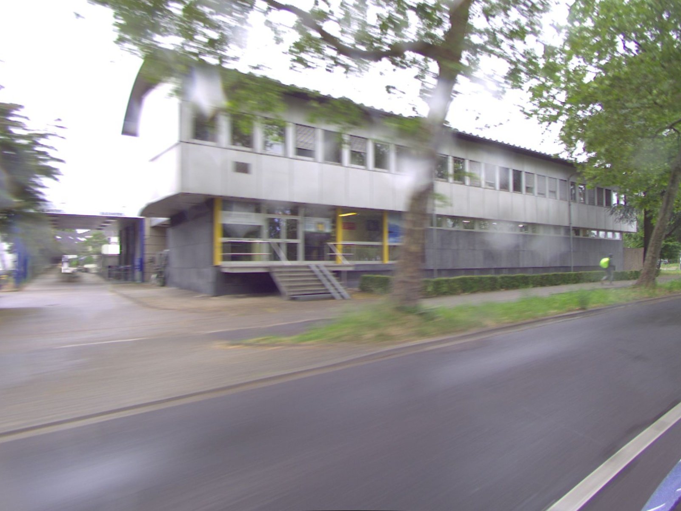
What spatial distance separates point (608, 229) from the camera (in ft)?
120

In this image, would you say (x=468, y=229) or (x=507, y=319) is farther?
(x=468, y=229)

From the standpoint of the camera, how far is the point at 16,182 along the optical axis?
44.6ft

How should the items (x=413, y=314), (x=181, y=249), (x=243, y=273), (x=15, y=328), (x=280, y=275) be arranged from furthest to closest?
(x=181, y=249) → (x=243, y=273) → (x=280, y=275) → (x=15, y=328) → (x=413, y=314)

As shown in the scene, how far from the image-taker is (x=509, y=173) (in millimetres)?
27729

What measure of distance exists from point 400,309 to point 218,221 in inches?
443

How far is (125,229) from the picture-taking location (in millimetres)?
37262

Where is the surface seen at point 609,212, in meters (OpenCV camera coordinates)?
(23.02, -3.56, 35.35)

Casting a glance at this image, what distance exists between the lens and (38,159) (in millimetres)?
14766

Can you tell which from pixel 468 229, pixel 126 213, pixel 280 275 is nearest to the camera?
pixel 280 275

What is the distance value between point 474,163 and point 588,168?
8621 mm

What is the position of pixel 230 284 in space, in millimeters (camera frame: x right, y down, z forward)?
(-4551, 1145, 17619)

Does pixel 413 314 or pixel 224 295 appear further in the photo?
pixel 224 295

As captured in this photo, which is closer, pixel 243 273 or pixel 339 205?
pixel 243 273

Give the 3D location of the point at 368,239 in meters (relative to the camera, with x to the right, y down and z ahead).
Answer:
(1.70, -0.94, 25.48)

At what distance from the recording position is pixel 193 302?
15.3 m

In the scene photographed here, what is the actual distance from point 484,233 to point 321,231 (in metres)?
12.0

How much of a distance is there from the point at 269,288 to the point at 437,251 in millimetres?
10670

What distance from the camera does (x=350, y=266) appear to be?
64.2ft

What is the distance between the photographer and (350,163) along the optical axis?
20.6 metres

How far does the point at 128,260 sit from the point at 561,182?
3592 centimetres

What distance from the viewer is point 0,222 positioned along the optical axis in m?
15.3

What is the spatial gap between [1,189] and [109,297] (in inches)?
254
